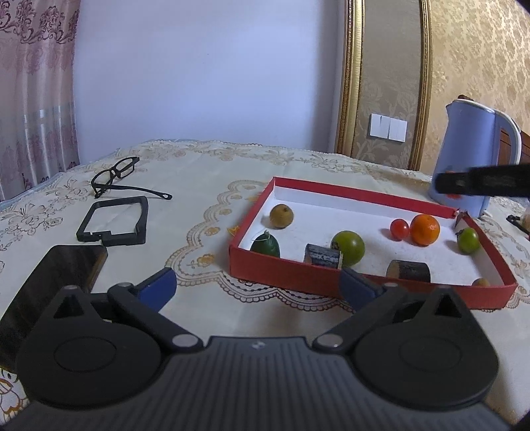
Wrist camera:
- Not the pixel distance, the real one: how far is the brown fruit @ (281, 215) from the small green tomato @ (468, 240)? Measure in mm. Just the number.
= 263
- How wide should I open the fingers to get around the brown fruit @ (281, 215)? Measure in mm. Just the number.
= 29
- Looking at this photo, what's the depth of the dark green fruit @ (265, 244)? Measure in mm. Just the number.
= 207
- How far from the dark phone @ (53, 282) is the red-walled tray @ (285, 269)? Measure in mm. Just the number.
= 213
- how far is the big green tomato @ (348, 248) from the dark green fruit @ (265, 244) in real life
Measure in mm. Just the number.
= 80
